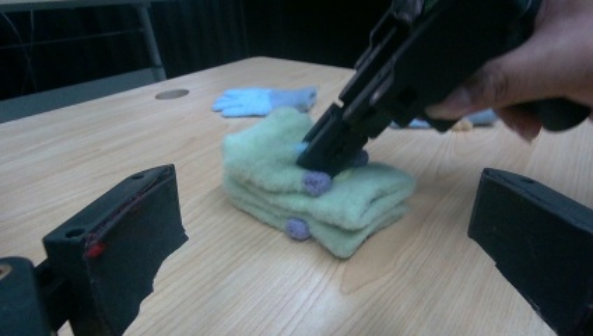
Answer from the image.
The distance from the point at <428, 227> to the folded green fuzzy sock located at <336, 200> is 2.6 inches.
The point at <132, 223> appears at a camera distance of 2.7 inches.
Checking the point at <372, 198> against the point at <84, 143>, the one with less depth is the point at <372, 198>.
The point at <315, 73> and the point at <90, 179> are 14.7 inches apart.
